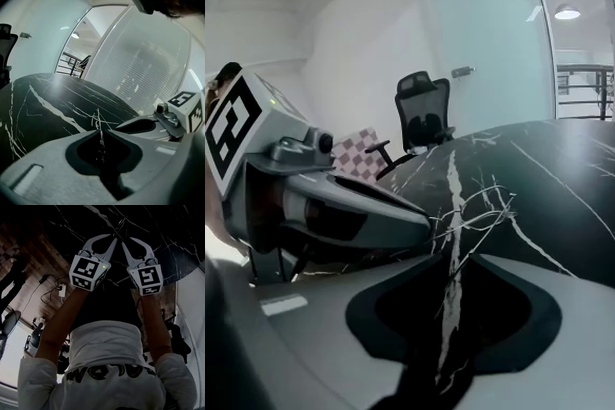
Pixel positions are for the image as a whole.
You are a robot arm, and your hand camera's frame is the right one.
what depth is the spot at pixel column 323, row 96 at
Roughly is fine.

189 cm

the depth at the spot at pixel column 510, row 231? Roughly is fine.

14 cm

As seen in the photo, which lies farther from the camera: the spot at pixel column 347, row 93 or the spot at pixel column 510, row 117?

the spot at pixel column 347, row 93

